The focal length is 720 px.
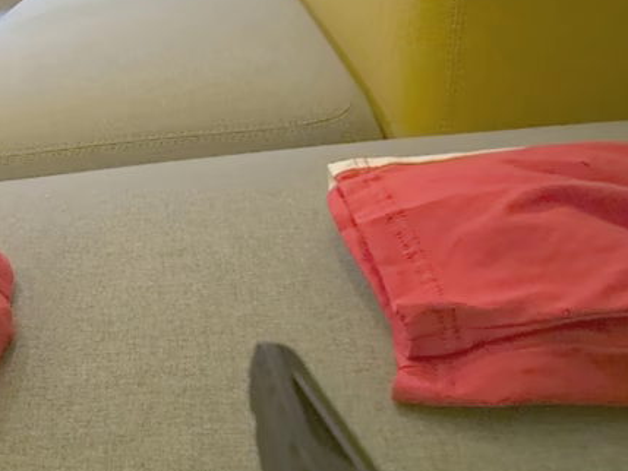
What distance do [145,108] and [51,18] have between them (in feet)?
1.704

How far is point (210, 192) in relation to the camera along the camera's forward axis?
1.448 feet

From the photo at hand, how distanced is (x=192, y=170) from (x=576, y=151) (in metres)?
0.224

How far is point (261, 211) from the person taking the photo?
0.408 meters

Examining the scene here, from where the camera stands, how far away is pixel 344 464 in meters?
0.086

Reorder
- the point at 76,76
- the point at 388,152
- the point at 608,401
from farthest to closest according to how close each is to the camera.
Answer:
the point at 76,76 → the point at 388,152 → the point at 608,401

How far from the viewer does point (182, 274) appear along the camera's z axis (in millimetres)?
345

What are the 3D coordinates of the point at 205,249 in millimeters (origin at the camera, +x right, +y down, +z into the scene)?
(-53, 7, 367)

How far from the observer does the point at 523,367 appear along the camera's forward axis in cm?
26.4

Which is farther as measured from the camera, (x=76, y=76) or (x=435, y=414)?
(x=76, y=76)

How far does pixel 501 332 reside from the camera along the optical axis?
269mm

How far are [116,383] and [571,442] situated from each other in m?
0.157

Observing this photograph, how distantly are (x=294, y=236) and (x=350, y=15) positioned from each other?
0.621 m

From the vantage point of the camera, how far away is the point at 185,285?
335mm

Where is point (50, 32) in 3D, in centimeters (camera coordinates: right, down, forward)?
(-36.8, -29.5, 100.7)

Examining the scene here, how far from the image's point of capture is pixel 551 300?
0.879ft

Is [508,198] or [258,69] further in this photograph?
[258,69]

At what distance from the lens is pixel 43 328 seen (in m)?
0.304

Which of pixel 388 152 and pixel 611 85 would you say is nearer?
pixel 388 152

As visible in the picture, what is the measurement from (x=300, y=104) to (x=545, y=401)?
1.668 feet

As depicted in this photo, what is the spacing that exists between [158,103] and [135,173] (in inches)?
10.16

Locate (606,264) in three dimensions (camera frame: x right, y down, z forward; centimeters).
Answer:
(9.1, 1.0, 27.1)

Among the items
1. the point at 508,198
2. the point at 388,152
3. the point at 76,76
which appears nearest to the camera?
the point at 508,198
